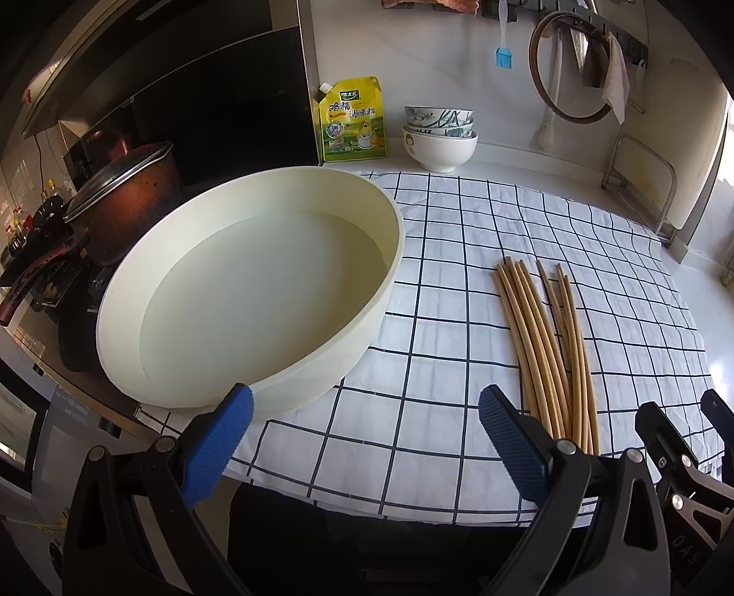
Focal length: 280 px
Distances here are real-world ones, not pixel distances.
dist the point at (194, 282) to the point at (583, 370): 15.3 inches
the point at (395, 324) depth estimate: 9.5 inches
the point at (194, 282) depth from viewpoint: 10.3 inches
